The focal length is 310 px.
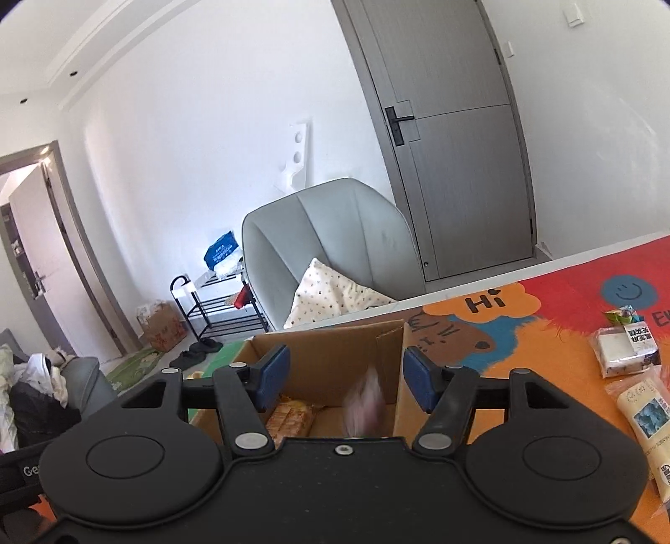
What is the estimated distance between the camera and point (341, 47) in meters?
1.43

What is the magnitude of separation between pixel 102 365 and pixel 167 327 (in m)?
1.03

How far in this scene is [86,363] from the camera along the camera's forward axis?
111.4 centimetres

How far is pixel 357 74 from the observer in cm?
148.7

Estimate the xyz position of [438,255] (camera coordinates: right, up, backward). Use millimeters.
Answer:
(584, 131, -1891)

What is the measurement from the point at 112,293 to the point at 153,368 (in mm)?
767

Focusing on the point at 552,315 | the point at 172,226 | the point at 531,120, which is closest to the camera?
the point at 552,315

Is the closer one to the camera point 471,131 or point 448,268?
point 471,131

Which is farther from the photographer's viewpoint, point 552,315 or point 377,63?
point 377,63

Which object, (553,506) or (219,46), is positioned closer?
(553,506)

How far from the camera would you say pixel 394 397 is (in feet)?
0.91

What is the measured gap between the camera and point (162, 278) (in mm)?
2201

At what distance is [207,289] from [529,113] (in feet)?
7.80

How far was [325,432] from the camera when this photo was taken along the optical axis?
27.3 centimetres

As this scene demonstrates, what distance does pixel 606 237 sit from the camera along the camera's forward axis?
95.5 cm

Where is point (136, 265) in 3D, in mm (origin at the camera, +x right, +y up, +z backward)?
(-1729, 88, -2185)

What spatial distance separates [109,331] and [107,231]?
882mm

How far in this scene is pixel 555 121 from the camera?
1097 mm

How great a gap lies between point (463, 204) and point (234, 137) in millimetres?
1451

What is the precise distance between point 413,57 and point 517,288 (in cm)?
160.7

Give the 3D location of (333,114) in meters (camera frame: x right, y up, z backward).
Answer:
(-0.064, 0.915, -1.600)

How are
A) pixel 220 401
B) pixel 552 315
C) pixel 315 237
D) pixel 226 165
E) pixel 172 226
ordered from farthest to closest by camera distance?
pixel 172 226 > pixel 226 165 > pixel 315 237 > pixel 552 315 > pixel 220 401

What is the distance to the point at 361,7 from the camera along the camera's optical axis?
1295mm
